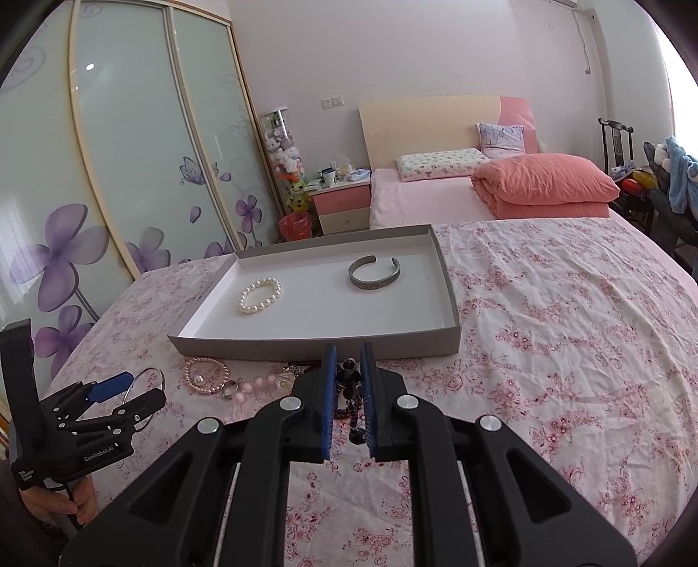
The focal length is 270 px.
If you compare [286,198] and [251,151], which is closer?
[251,151]

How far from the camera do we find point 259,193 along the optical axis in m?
2.021

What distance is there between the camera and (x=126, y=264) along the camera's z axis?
811 mm

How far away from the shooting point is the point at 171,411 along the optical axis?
0.219m

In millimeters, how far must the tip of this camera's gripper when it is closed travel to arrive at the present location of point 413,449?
73

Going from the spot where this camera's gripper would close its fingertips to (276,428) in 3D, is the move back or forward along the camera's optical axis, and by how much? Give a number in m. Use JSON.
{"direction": "back", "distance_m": 0.067}

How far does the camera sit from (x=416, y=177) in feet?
5.384

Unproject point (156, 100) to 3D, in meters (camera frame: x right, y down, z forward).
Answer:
(-1.039, -0.992, 0.913)

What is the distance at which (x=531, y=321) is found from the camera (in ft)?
0.723

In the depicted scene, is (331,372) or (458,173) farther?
(458,173)

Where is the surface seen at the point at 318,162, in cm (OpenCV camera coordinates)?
(-26.2, -103.9, 214.6)

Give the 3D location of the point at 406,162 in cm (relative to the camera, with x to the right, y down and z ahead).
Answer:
(40.6, -84.0, 172.0)

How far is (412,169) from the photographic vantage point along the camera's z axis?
5.349 feet

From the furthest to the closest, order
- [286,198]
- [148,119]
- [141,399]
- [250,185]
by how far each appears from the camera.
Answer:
[286,198] → [250,185] → [148,119] → [141,399]

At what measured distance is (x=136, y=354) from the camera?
1.017ft

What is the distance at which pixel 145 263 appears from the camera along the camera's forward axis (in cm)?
96.6

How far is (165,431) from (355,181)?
194.8 centimetres

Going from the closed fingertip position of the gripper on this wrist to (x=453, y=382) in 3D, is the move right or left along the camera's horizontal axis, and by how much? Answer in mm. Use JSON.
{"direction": "right", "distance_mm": 83}

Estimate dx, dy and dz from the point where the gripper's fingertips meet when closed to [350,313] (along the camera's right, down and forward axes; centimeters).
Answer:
(0.0, -0.3, 16.6)

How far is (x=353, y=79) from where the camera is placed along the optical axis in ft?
5.587

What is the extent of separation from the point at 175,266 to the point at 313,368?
530mm

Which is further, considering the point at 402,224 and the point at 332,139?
the point at 332,139

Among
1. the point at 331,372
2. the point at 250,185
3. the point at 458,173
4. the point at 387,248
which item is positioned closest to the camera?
the point at 331,372

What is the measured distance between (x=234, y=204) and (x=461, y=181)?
1.502m

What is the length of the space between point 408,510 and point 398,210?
4.313ft

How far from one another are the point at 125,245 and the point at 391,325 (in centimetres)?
117.3

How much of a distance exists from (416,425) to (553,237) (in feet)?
1.364
